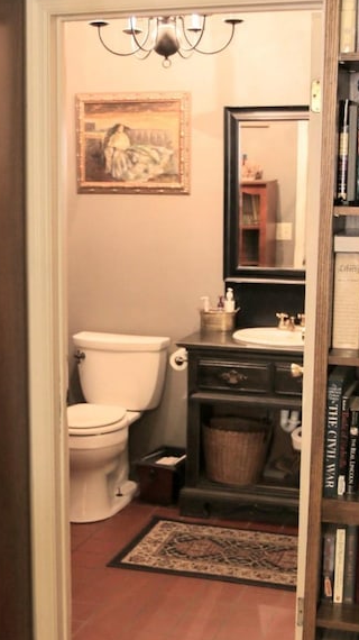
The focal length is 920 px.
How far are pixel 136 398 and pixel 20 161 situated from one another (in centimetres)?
215

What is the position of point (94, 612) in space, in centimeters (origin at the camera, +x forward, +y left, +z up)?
(338, 31, -108)

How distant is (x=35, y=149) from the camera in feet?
8.60

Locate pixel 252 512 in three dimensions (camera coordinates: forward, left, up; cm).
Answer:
(431, -34, -90)

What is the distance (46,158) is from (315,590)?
54.3 inches

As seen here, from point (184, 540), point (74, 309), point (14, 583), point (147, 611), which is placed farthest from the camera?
point (74, 309)

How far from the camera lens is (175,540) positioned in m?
4.08

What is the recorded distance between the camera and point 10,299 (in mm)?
2591

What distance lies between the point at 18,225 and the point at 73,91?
2313mm

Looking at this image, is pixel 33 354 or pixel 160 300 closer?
pixel 33 354

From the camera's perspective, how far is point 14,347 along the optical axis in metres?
2.62

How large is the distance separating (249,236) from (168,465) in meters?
1.19

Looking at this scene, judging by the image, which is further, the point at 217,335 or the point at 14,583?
the point at 217,335

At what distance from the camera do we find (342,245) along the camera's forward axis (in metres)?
2.21

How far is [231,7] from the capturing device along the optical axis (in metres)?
2.42

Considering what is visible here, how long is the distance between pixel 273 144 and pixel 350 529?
253 centimetres

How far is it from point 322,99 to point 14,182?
92cm

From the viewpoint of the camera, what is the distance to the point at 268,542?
408 centimetres

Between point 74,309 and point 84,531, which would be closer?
point 84,531

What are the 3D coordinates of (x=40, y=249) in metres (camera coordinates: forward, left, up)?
(2.66, 0.40, 0.20)

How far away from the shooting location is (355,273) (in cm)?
221

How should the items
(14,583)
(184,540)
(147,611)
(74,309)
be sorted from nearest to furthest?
1. (14,583)
2. (147,611)
3. (184,540)
4. (74,309)

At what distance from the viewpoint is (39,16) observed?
2574mm
